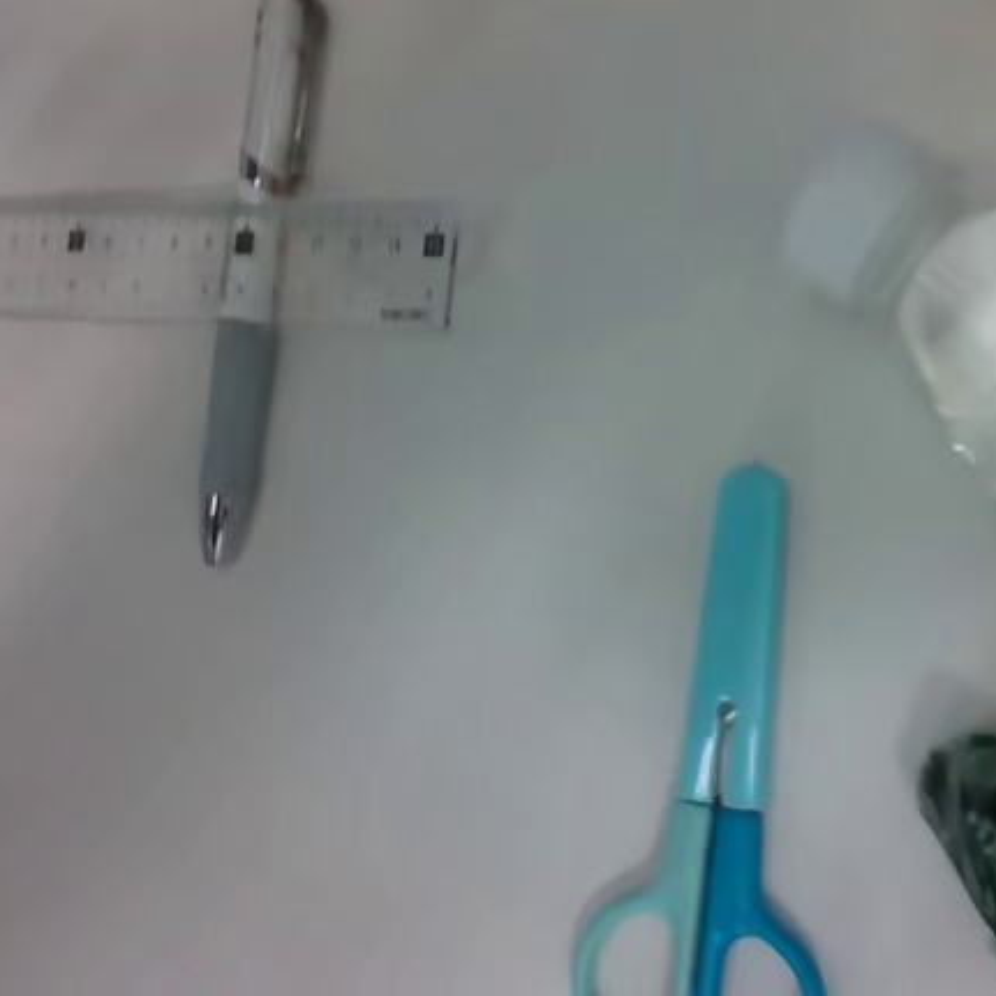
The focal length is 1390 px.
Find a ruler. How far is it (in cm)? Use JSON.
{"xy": [49, 257], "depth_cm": 33.9}
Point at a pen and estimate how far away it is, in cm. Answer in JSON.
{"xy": [292, 19], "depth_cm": 32.1}
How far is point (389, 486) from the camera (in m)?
0.312
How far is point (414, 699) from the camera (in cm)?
30.5
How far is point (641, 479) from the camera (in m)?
0.296
